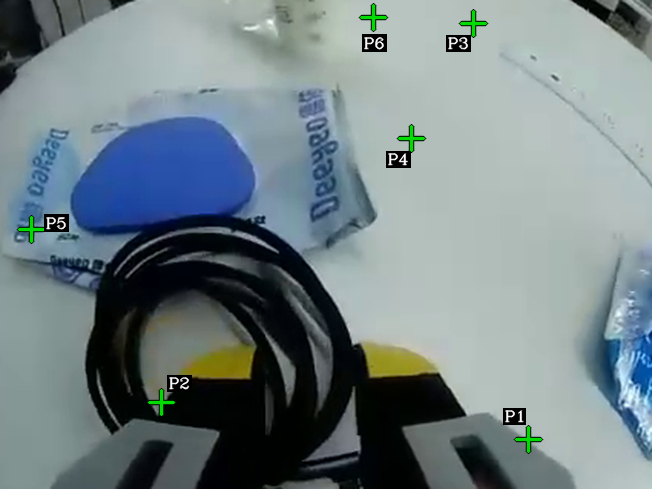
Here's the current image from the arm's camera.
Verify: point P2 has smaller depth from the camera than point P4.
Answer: Yes.
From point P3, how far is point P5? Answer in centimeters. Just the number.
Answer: 44.4
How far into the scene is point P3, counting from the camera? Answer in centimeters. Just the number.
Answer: 27.8
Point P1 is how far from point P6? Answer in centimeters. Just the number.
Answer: 35.5
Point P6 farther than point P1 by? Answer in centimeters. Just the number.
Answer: 16.0
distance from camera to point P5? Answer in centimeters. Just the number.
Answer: 13.1
